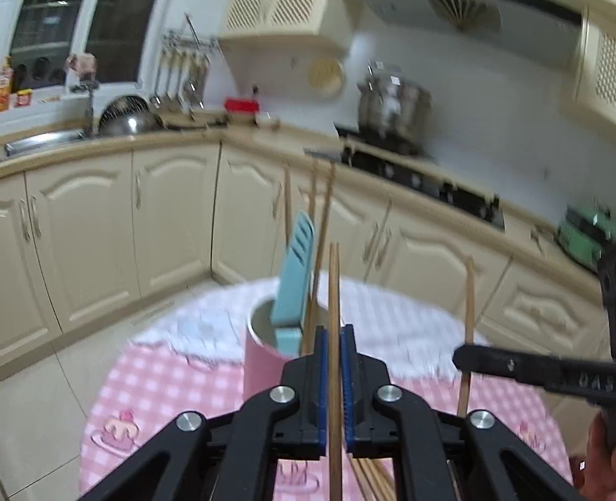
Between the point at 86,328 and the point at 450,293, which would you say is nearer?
the point at 450,293

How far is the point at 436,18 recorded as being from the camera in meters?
0.933

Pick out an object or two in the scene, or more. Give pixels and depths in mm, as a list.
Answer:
- pink cup (264, 367): 214 mm

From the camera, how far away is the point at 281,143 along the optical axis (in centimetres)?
121.0

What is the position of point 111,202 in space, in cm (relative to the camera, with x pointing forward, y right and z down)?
(92.3, -72.6, -18.0)

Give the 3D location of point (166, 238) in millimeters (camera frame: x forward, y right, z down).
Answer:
(1225, -627, -57)

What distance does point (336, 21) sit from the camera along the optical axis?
1.128 metres

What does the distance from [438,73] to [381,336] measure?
1305mm

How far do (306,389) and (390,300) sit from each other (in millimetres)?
422

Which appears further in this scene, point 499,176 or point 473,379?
point 499,176

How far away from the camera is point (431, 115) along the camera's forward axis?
1.223m

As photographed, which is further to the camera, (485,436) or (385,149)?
(385,149)

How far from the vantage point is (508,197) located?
111.8cm

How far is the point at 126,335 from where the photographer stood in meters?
1.099

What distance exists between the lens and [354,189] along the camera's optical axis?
947mm

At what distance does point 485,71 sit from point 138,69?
177.0 centimetres

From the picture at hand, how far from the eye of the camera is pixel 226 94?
1734mm

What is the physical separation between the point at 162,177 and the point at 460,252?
1106mm
